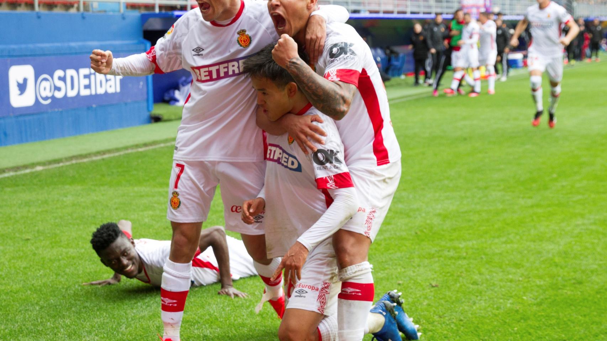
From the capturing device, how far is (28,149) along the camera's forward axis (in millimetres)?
10211

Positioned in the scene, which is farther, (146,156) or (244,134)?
(146,156)

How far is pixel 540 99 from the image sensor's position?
38.3 feet

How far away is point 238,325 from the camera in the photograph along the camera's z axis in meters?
4.02

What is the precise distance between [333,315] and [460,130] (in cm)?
897

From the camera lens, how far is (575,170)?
26.6 ft

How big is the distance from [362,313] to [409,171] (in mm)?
5462

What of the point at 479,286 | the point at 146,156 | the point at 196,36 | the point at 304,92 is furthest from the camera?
the point at 146,156

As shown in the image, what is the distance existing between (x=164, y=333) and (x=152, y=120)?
1039 centimetres

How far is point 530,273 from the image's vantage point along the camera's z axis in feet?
15.5

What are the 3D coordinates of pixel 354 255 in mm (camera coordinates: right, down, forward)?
(224, 375, 3018)

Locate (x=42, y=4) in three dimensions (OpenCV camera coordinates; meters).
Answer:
(-4.40, -2.80, 11.59)

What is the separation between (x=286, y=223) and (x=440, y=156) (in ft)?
20.6

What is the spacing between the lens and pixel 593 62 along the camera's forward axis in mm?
34562

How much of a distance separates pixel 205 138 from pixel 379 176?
3.16 feet

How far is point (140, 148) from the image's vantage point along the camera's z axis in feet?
34.0

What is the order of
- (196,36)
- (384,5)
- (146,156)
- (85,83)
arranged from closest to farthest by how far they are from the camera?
1. (196,36)
2. (146,156)
3. (85,83)
4. (384,5)

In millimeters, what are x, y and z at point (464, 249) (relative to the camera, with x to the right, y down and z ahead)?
(1241, 607, 5305)

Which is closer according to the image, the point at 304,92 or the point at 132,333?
the point at 304,92

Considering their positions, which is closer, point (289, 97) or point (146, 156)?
point (289, 97)

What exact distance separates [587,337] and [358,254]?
1.55 metres

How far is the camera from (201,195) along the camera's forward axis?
11.8 ft

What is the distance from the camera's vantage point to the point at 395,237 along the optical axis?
568 centimetres
